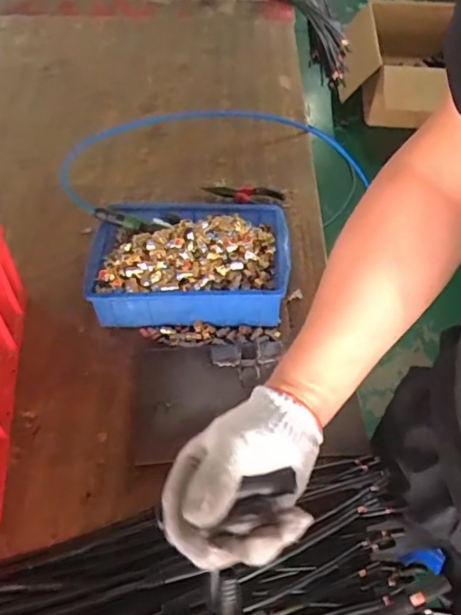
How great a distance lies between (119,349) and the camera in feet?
2.486

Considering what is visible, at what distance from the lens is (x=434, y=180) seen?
40.4 cm

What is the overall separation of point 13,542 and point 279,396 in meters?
0.404

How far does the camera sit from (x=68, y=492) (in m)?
0.645

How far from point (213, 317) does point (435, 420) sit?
33.5 cm

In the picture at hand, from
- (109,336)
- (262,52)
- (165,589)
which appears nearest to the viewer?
(165,589)

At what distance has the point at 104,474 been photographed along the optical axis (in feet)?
2.176

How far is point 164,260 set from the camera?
0.750 meters

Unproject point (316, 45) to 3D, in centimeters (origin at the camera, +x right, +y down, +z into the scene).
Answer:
(33.4, -101.5, 200.9)

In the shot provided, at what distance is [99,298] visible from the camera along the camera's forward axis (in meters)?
0.741

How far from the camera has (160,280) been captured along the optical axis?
2.440ft

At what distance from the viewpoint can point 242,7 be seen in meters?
1.570

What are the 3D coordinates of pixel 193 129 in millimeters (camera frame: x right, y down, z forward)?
(-83, -392, 1132)

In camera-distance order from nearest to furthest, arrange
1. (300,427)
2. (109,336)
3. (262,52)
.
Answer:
1. (300,427)
2. (109,336)
3. (262,52)

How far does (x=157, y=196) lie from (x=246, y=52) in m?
0.688

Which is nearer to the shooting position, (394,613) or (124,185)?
(394,613)

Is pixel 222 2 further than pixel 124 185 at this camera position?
Yes

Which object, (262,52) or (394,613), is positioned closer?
(394,613)

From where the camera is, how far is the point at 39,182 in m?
1.059

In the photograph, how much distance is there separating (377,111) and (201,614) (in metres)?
2.458

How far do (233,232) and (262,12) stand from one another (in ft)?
3.563

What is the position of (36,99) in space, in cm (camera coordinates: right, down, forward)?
(-49.7, -53.2, 130.1)

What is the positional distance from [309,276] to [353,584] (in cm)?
46.3
